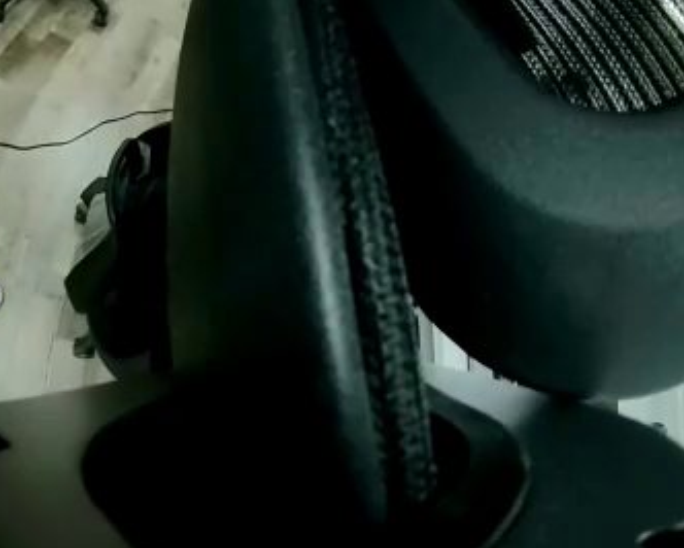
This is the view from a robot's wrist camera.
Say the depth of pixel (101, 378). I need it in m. 0.764 metres or so.
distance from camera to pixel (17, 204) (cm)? It's about 59.1 centimetres away.
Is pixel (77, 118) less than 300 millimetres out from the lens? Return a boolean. false
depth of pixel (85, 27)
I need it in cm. Approximately 68.0 centimetres.
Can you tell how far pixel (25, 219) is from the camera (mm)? About 612 millimetres.
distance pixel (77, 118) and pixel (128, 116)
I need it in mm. It's about 183 millimetres.
